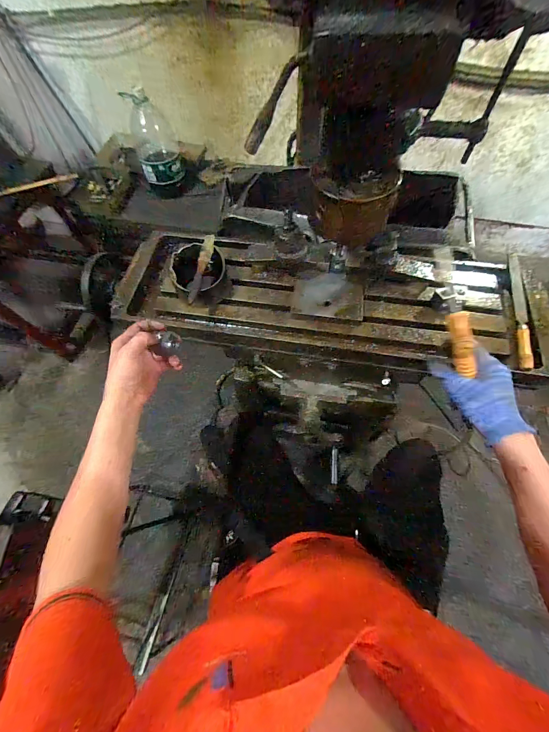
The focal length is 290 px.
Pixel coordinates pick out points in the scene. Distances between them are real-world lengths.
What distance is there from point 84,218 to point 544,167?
2166mm

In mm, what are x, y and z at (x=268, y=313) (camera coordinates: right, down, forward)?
(-12, -98, 551)

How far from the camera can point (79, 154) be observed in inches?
63.88

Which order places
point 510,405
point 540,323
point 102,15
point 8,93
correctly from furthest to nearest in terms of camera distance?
point 8,93 > point 102,15 > point 540,323 > point 510,405

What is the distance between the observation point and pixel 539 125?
122.5 centimetres

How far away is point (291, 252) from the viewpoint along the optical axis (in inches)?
21.76

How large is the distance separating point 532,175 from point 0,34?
2.474 meters

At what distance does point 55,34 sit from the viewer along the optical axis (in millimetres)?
1308

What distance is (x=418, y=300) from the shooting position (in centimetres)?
53.9

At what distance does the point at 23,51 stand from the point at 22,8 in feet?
0.506

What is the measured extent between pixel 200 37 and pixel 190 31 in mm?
43

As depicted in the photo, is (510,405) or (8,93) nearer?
(510,405)

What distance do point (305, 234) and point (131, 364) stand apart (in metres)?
0.379

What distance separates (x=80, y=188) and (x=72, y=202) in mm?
71

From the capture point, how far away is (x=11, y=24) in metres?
1.261

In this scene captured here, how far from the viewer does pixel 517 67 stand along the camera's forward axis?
1051mm

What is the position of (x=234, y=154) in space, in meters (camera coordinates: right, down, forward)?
(-0.208, -1.087, 1.516)

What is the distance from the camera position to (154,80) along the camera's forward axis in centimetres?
134.1

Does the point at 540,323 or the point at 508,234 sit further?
the point at 508,234

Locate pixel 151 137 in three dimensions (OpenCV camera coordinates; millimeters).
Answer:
(-505, -938, 1207)

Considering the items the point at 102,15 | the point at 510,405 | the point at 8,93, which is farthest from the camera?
the point at 8,93

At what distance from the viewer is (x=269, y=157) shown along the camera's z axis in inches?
63.41

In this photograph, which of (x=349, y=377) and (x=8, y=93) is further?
(x=8, y=93)
